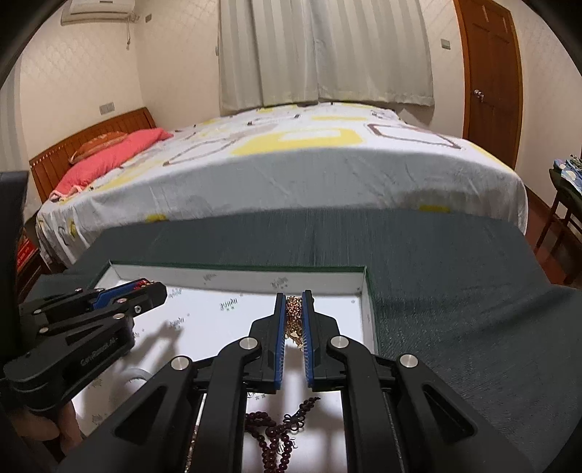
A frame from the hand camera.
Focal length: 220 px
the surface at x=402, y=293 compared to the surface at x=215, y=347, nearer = surface at x=215, y=347
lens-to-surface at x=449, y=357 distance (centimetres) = 13.0
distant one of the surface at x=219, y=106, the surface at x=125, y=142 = surface at x=219, y=106
